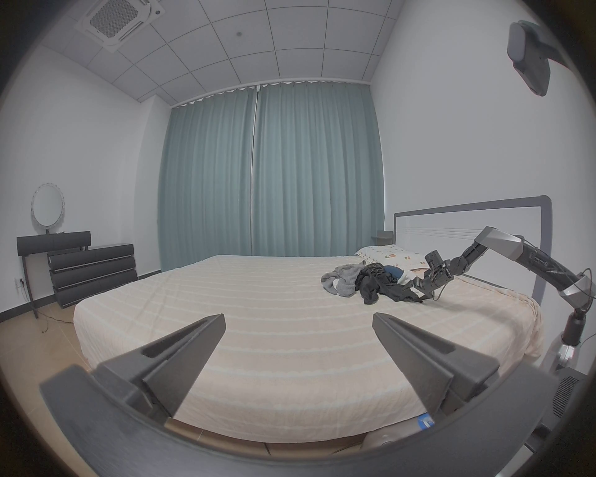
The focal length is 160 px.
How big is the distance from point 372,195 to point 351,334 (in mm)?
1889

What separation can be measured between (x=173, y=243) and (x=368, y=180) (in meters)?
2.92

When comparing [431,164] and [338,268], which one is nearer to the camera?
[338,268]

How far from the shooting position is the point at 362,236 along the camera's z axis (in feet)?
6.43

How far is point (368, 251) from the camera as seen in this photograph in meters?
1.42

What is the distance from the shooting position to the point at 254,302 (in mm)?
624

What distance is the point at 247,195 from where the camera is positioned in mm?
1957

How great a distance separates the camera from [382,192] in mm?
1877

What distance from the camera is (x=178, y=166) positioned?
1.97 m

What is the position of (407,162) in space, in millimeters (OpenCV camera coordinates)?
(1085, -740, 1297)

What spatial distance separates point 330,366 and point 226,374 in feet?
0.76

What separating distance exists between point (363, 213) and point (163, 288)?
6.763 ft

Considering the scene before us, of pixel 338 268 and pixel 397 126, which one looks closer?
pixel 338 268

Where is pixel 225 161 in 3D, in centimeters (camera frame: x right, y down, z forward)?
(-96.5, -103.2, 193.3)

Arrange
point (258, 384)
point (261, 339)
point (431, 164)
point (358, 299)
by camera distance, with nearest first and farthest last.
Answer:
point (258, 384), point (261, 339), point (358, 299), point (431, 164)

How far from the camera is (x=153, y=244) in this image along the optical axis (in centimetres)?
199.3

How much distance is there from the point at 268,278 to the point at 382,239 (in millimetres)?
1460

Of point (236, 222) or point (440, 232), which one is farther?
point (236, 222)

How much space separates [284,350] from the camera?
1.189 feet

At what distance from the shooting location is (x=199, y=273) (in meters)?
0.97

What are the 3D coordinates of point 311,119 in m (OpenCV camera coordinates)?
(0.190, -1.577, 1.840)

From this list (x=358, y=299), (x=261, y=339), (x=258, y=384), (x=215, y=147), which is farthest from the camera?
(x=215, y=147)

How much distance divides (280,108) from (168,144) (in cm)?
188.7
